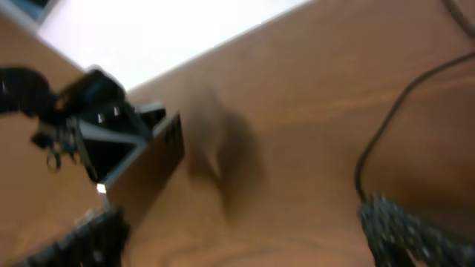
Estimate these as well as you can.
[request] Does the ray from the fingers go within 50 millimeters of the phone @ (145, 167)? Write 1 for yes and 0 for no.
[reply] 0
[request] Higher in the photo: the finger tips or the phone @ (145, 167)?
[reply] the phone @ (145, 167)
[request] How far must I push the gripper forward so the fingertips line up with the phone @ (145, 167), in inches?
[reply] approximately 6.1 inches
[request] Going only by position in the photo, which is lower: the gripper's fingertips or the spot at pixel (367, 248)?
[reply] the spot at pixel (367, 248)
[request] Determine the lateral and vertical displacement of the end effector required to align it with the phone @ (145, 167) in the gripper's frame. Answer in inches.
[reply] left by 3.9 inches and down by 2.9 inches
